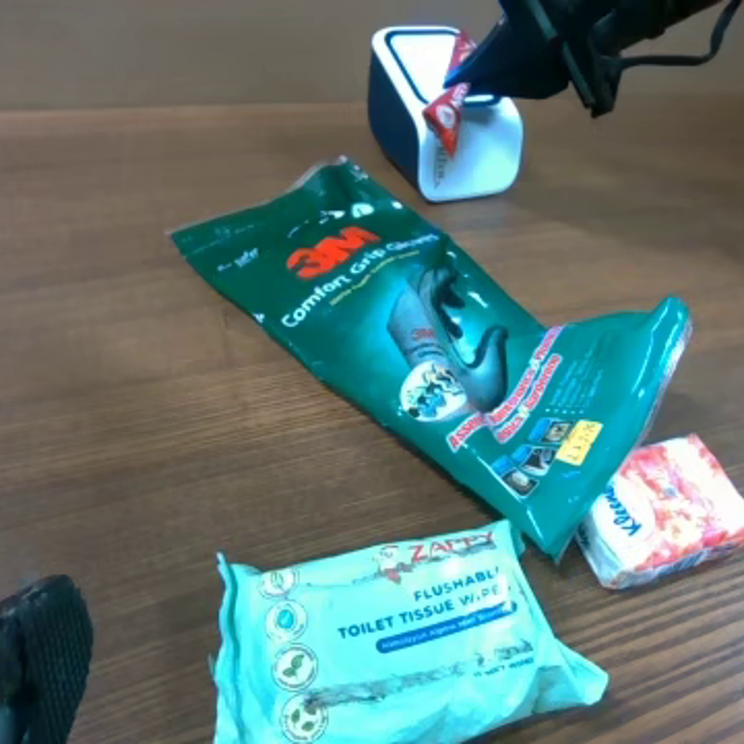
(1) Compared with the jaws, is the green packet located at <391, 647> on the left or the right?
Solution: left
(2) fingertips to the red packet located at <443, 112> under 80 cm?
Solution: Yep
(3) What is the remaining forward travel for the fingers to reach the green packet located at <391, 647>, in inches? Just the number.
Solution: 3.4
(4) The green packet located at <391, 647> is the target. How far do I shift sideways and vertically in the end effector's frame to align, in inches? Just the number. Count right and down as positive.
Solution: [-0.6, 4.2]
